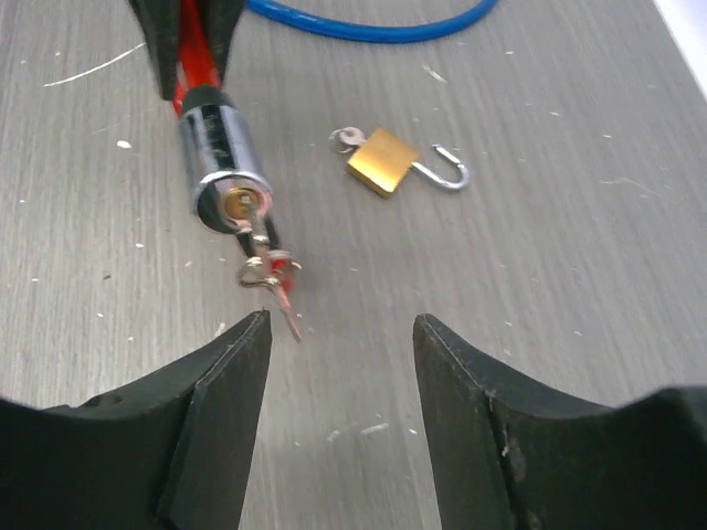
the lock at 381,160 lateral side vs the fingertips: right
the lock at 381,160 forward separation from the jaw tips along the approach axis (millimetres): 189
